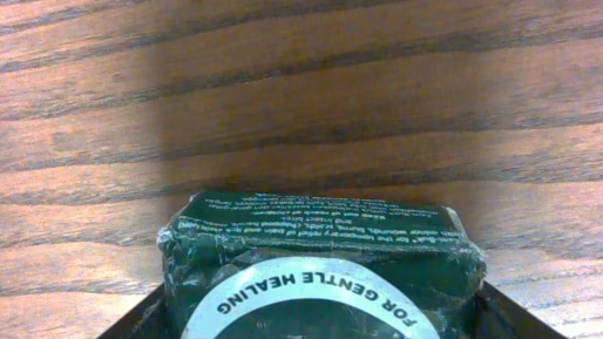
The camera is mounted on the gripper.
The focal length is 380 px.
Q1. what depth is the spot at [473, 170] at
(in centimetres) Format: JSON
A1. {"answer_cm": 8.9}

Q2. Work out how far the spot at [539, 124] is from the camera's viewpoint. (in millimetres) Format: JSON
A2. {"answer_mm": 85}

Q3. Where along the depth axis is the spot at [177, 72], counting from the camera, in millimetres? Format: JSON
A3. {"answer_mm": 88}

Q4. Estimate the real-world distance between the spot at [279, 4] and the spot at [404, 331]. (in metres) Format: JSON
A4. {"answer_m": 0.071}

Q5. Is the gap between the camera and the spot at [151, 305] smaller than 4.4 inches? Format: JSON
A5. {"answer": true}

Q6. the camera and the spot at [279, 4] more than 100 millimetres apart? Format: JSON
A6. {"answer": false}

